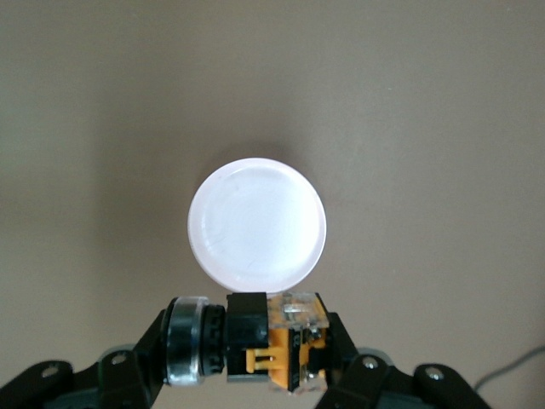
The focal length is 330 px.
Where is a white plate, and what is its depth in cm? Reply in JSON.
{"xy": [256, 223], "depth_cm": 45.2}
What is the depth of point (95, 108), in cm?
45.6
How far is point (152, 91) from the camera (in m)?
0.445
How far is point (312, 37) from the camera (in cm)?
41.6
